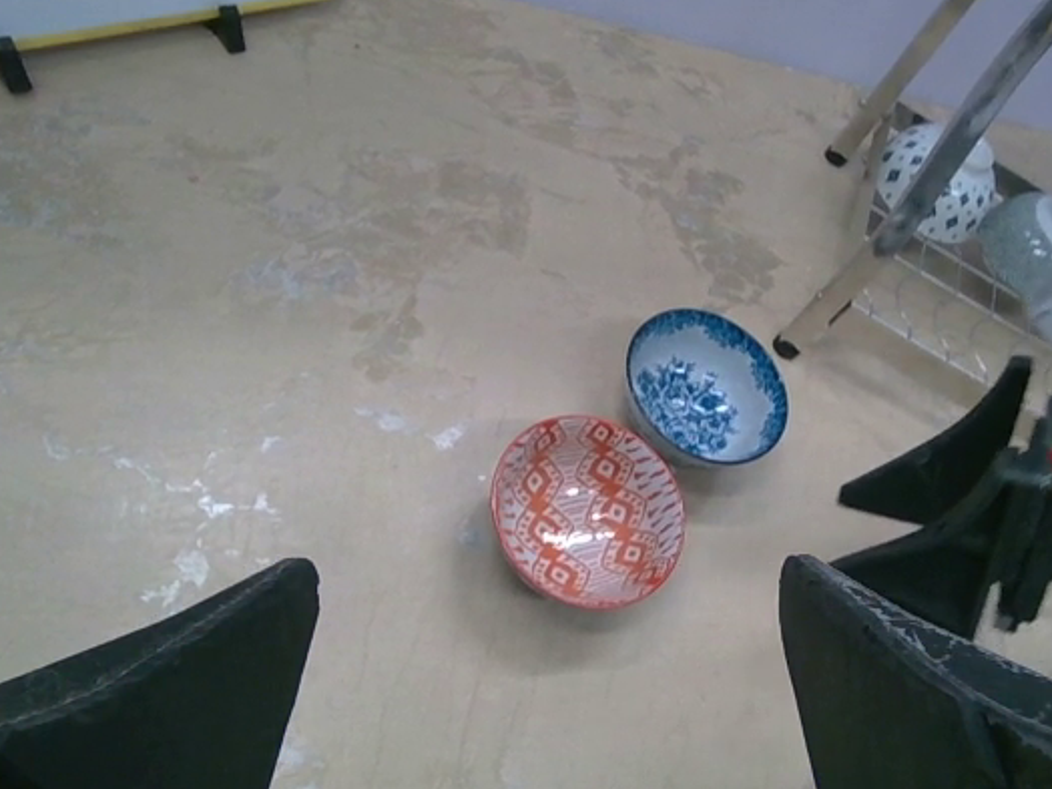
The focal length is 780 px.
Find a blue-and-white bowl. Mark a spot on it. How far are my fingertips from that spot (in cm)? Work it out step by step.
Where the fingertips would meet: pixel (546, 574), depth: about 14.8 cm
Blue-and-white bowl: pixel (707, 390), depth: about 57.1 cm
Forward = object depth - fingertip depth = 57.1 - 14.8 = 42.3 cm
Right of the fingertips: about 9.4 cm
Down from the fingertips: about -6.3 cm
Straight-line distance = sqrt(forward^2 + right^2 + down^2) = sqrt(42.3^2 + 9.4^2 + (-6.3)^2) = 43.8 cm
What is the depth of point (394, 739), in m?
0.416
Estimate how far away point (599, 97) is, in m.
0.696
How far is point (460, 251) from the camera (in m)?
0.570
